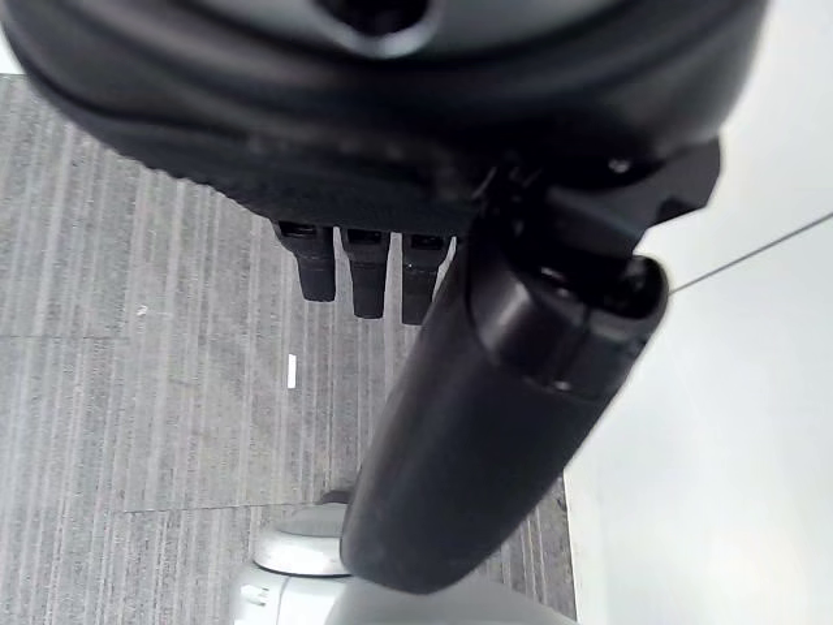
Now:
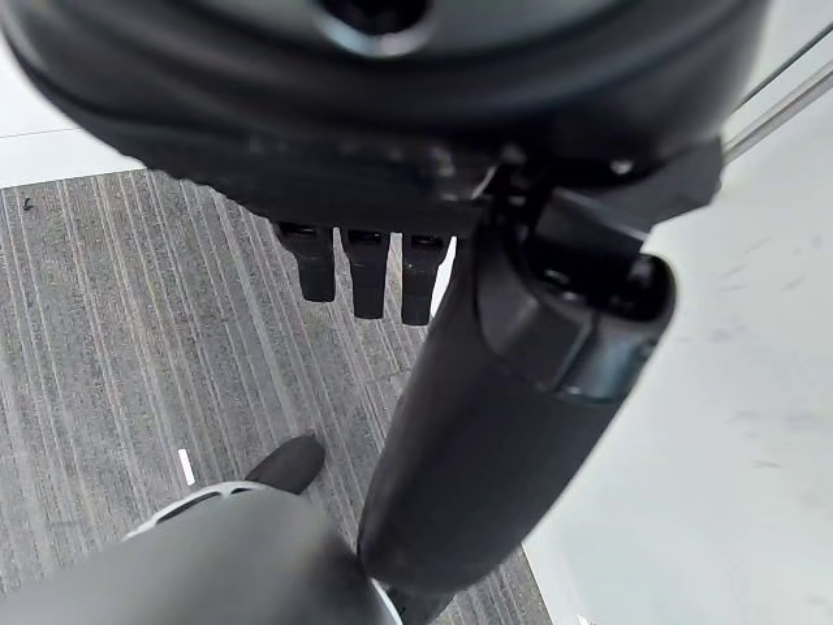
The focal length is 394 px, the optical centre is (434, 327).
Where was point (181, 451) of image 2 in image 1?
[291, 356]
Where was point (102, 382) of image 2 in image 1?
[247, 276]
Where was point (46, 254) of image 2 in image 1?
hidden
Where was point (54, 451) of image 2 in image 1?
[194, 320]
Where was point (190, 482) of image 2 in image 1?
[291, 386]
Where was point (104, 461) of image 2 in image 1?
[230, 342]
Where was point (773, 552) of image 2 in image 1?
out of view
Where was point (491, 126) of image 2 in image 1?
on the gripper
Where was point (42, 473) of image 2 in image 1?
[180, 335]
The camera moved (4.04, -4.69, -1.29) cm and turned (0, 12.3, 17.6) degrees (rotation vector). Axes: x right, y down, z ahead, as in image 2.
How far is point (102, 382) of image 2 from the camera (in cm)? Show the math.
In image 1: (247, 276)
Lens distortion: small
Without the rotation = (247, 276) rotated by (0, -12.3, -17.6) degrees = (123, 350)
Parallax in y = 350 - 382 = -32 px
Pixels from centre = 350 - 327 = 23 px
Depth = (focal length * move down - pixels from centre * move ahead) / parallax = (394 * (-4.69) - 23 * (-1.29)) / (-32) = (-1847.86 - (-29.67)) / (-32) = -1818.19 / (-32) = 56.8 cm
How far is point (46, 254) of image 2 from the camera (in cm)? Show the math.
In image 1: hidden, so can't triangulate
Estimated depth: about 58.5 cm
